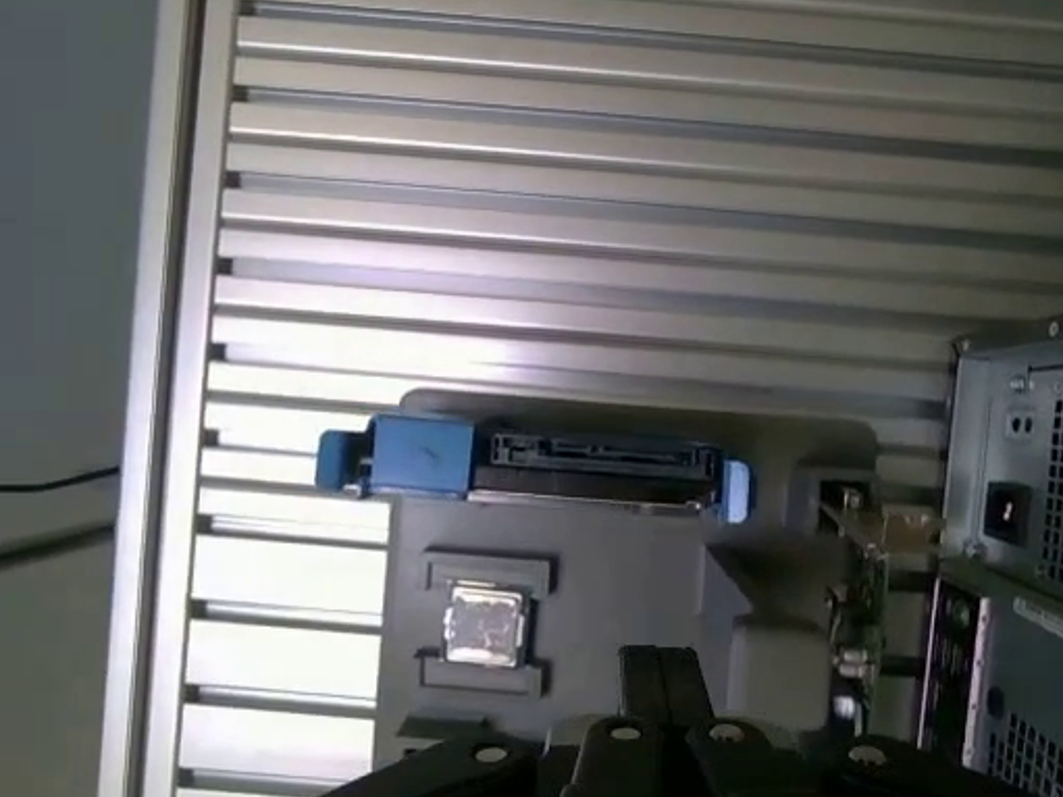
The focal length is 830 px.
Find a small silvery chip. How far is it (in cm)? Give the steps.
Position in the image: (485, 619)
Edges: (443, 623), (522, 627)
Size in the image = √((522 - 443)² + (627 - 623)²) = 79 px
Physical size ≈ 3.4 cm
Depth = focal length · physical size / size in the image = 830 · 3.4 / 79 = 35.7 cm
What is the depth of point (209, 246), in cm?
37.5
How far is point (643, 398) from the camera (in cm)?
37.5
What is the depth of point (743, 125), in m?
0.374
